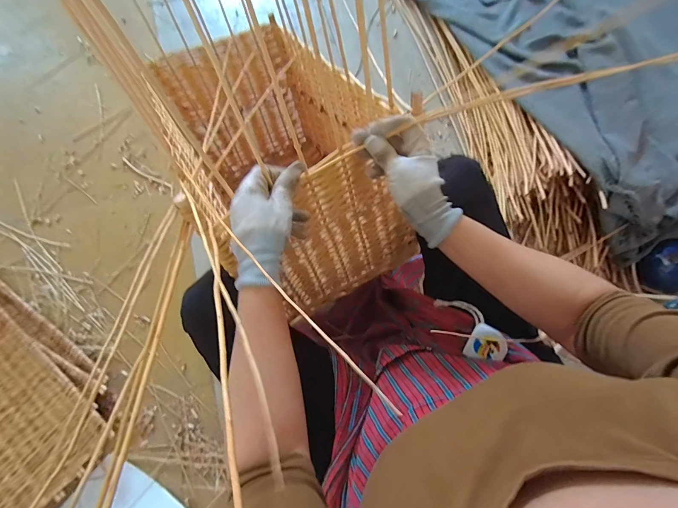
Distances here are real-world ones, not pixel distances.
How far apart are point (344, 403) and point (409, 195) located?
30.9cm

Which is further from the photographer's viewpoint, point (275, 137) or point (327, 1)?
point (327, 1)

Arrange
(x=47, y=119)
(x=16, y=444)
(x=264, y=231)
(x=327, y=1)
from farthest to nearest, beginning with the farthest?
(x=327, y=1), (x=47, y=119), (x=16, y=444), (x=264, y=231)

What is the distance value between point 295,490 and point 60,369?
838mm

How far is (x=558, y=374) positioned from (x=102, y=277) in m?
1.067

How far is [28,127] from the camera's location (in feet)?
3.268

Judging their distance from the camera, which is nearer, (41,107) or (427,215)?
(427,215)

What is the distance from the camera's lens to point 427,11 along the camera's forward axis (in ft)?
3.550

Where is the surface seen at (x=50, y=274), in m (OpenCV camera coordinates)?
(-0.807, 0.057, 0.900)

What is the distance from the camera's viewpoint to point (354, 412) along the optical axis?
18.12 inches

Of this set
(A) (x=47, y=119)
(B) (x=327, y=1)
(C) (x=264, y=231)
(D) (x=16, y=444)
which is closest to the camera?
(C) (x=264, y=231)

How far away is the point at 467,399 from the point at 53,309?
107.1cm

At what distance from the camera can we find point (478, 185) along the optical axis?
510 millimetres

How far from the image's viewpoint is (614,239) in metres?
0.852

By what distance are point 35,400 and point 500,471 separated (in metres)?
1.042

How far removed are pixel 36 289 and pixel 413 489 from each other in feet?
3.613

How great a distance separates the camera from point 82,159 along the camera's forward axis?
97.9cm

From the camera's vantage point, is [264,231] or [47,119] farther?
[47,119]

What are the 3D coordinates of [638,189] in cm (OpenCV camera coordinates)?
(71.6, -15.5, 76.9)

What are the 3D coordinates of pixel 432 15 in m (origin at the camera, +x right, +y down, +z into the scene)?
(0.312, -0.801, 1.078)

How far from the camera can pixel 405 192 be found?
38.5 centimetres

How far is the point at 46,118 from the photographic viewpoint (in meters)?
1.018

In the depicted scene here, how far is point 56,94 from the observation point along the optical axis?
3.413 ft
